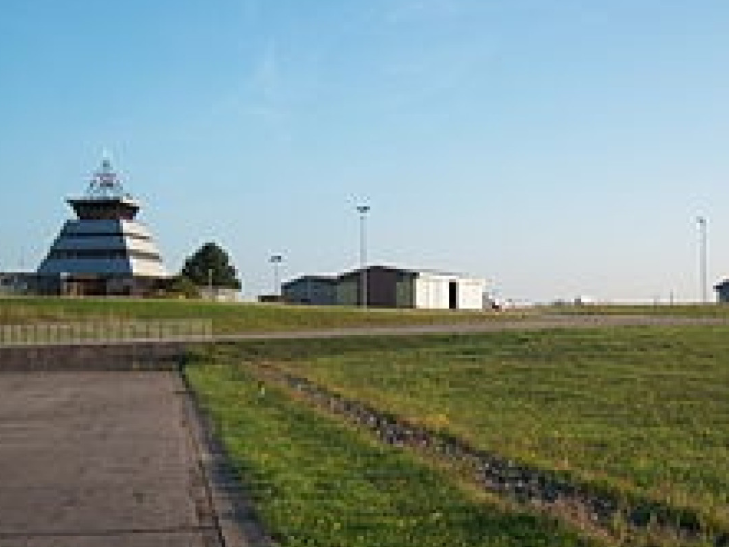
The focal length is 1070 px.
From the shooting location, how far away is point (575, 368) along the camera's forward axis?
27913 mm

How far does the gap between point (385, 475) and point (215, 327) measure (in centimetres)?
4513

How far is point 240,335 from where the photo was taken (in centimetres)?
5164

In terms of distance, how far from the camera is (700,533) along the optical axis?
8.45 meters

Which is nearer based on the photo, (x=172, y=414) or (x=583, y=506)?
(x=583, y=506)

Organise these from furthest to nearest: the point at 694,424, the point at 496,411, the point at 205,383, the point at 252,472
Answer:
the point at 205,383
the point at 496,411
the point at 694,424
the point at 252,472

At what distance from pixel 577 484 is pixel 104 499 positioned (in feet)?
15.7

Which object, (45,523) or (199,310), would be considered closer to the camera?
(45,523)

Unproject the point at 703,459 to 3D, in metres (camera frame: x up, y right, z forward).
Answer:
(-2.24, 4.09, 12.78)

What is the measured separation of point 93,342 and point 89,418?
2304 cm

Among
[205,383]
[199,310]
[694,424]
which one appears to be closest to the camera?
[694,424]

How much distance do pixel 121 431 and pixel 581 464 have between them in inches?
323

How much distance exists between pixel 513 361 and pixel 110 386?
11641mm

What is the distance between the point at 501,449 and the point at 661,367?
570 inches

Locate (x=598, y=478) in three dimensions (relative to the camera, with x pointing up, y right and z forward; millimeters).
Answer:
(-2131, 2435, 11024)

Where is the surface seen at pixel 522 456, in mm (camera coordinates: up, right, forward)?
(-2223, 1917, 12932)

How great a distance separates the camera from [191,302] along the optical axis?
73.9 metres

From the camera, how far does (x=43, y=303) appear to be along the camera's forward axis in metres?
65.5

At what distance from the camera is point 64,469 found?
42.8 feet

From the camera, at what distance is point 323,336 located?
157 feet

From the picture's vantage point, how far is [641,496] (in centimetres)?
1000

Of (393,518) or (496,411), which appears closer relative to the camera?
(393,518)

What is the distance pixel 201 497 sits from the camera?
1068 cm
